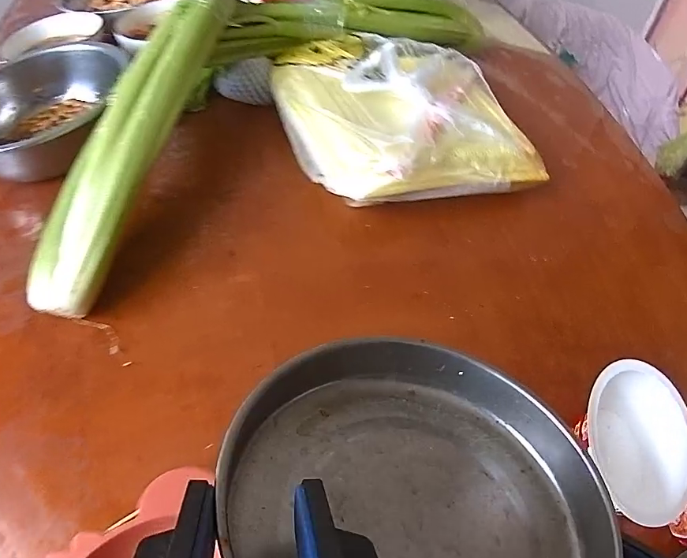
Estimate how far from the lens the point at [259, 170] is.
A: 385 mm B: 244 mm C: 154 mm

A

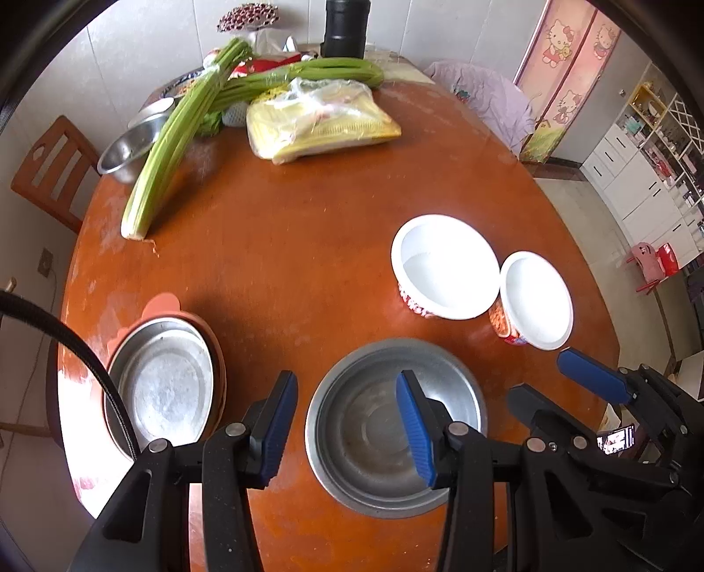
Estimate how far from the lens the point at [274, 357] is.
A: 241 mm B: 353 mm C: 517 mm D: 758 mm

A

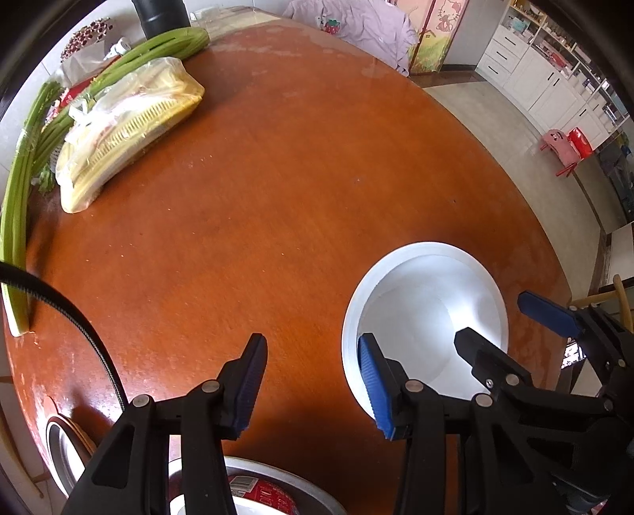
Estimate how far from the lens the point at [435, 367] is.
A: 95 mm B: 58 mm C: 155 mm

C

